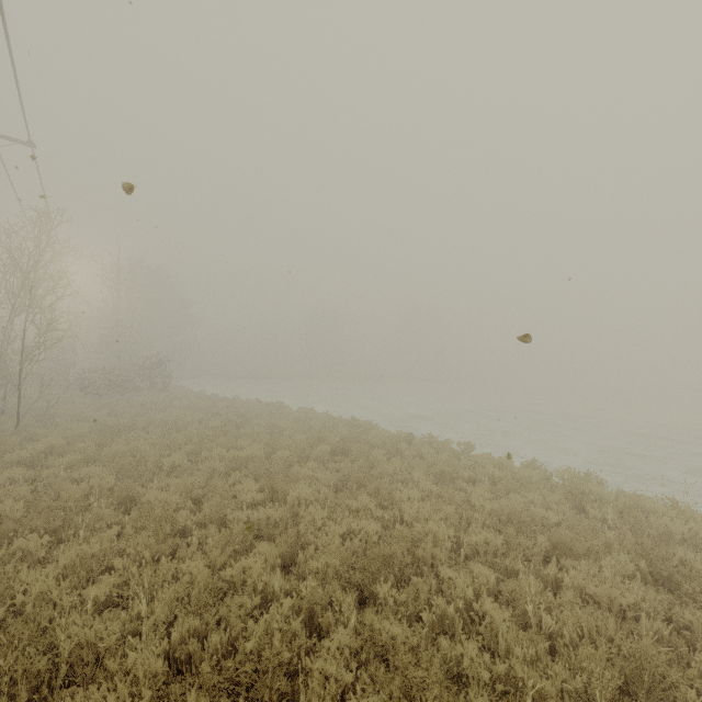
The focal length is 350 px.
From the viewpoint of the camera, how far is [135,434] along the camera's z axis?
11.7 m

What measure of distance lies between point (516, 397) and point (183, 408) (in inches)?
1337

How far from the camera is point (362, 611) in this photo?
464 centimetres

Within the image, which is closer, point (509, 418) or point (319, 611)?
point (319, 611)

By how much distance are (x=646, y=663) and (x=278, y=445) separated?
31.4 feet

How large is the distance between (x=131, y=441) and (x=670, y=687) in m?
13.8

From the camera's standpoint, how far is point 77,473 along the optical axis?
8289mm

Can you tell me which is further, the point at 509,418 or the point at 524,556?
the point at 509,418

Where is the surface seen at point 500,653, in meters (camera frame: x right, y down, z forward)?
(1.45, 2.93, 3.40)

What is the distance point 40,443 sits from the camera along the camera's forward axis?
10.5 meters

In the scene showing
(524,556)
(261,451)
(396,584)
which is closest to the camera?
(396,584)

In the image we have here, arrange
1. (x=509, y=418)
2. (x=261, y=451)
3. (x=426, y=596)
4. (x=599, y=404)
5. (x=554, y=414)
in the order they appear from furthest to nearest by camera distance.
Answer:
(x=599, y=404) → (x=554, y=414) → (x=509, y=418) → (x=261, y=451) → (x=426, y=596)

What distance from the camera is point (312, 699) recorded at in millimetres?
3129

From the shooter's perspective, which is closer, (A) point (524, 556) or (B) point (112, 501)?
(A) point (524, 556)

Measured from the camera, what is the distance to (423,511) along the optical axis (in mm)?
6363

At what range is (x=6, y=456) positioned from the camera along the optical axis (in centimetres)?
949

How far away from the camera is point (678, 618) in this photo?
4.33m

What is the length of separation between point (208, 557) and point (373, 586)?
2.58 m

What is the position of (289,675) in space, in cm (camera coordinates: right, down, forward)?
(-60, 314, 340)

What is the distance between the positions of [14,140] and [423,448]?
2020 centimetres

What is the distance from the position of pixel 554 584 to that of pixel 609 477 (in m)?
7.75

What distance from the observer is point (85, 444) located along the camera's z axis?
424 inches
